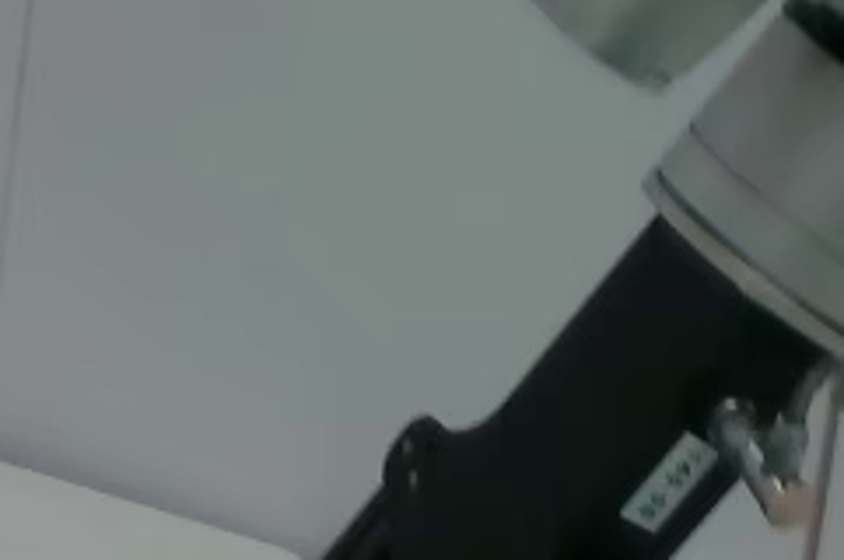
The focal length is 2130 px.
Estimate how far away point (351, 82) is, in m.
0.89
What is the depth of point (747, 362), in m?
0.44
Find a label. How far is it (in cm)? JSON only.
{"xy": [691, 460], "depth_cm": 45.1}
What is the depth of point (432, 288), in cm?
87.9
